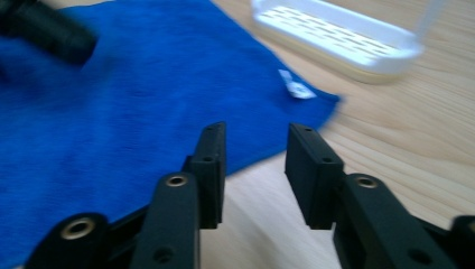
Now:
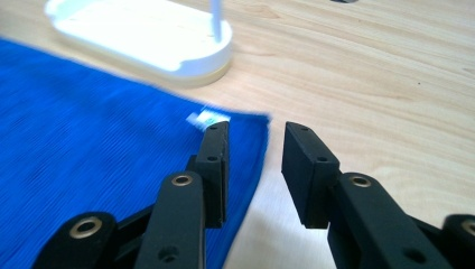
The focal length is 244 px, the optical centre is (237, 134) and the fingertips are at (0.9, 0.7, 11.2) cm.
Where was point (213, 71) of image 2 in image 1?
[396, 73]
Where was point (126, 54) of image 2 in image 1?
[320, 45]
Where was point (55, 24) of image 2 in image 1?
[255, 16]
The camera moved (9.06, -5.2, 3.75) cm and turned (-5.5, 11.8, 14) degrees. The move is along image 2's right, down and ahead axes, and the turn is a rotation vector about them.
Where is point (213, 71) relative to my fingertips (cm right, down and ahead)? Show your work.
Match in image 1: (396, 73)
Lens distortion: small
Corrected for the turn = (396, 73) rotated by (5.5, -11.8, -14) degrees = (316, 26)
Parallax in x = 316 - 213 = 103 px
Pixels from centre = 316 - 237 = 79 px
Depth = (focal length * move right - pixels from centre * move ahead) / parallax = (244 * 9.06 - 79 * 3.75) / 103 = (2210.64 - 296.25) / 103 = 1914.39 / 103 = 18.6 cm
Right of the camera = (x - centre x) * depth / focal length = (213 - 237) * 18.6 / 244 = -1.8 cm
Down from the camera = (y - centre y) * depth / focal length = (71 - 134) * 18.6 / 244 = -4.8 cm
Offset = (right, down, depth) - fingertips = (-1.8, -4.8, 18.6) - (0.9, 0.7, 11.2) = (-2.7, -5.5, 7.4) cm
Between the fingers? no
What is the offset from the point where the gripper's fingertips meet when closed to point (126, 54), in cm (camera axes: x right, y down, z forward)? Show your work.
Match in image 1: (320, 45)
Lens distortion: small
Corrected for the turn = (320, 45) rotated by (5.5, -11.8, -14) degrees = (243, 10)
Parallax in x = 243 - 126 = 117 px
Pixels from centre = 243 - 237 = 6 px
Depth = (focal length * move right - pixels from centre * move ahead) / parallax = (244 * 9.06 - 6 * 3.75) / 117 = (2210.64 - 22.5) / 117 = 2188.14 / 117 = 18.7 cm
Right of the camera = (x - centre x) * depth / focal length = (126 - 237) * 18.7 / 244 = -8.5 cm
Down from the camera = (y - centre y) * depth / focal length = (54 - 134) * 18.7 / 244 = -6.1 cm
Offset = (right, down, depth) - fingertips = (-8.5, -6.1, 18.7) - (0.9, 0.7, 11.2) = (-9.4, -6.8, 7.5) cm
Between the fingers? no
